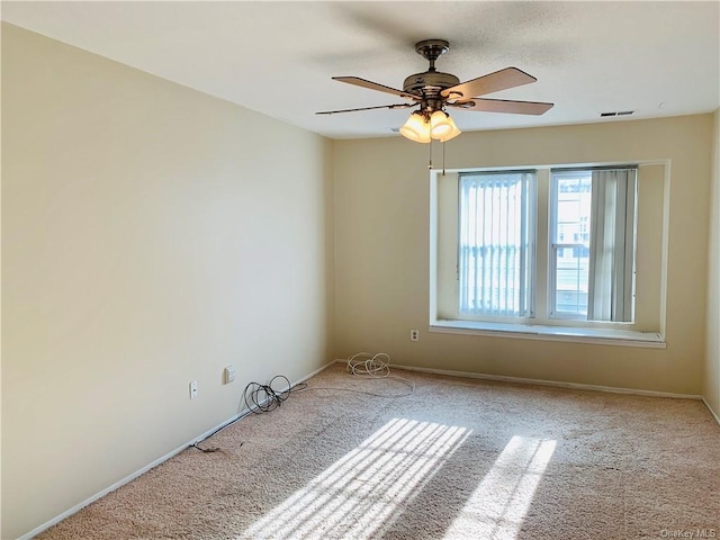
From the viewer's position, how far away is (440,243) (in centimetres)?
519

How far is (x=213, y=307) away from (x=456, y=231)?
2.66m

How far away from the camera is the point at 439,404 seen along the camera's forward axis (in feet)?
13.4

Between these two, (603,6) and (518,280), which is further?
(518,280)

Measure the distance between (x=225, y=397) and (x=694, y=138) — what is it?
4157 millimetres

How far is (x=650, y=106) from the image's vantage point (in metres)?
3.71

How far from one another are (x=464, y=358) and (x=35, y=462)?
11.7ft

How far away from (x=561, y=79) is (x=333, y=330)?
3.24 meters

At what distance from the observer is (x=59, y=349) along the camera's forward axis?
8.02 ft

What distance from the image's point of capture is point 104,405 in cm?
270

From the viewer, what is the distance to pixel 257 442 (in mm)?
3359

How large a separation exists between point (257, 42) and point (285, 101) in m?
1.16

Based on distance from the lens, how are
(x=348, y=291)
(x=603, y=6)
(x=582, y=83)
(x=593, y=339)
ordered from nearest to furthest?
1. (x=603, y=6)
2. (x=582, y=83)
3. (x=593, y=339)
4. (x=348, y=291)

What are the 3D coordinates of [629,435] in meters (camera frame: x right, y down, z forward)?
(1.83, 1.13, 3.43)

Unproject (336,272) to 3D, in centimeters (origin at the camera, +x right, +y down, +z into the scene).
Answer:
(-24, 3, 527)

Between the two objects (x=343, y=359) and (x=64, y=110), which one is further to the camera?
(x=343, y=359)

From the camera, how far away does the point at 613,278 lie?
15.2 ft

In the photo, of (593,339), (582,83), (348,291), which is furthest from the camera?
(348,291)

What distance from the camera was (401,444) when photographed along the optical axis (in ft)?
11.0

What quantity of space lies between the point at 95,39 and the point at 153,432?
2174mm

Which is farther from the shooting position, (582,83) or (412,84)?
(582,83)

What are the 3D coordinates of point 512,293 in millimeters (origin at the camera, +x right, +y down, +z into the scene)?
(1505, 228, 4977)

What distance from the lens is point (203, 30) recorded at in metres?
2.30
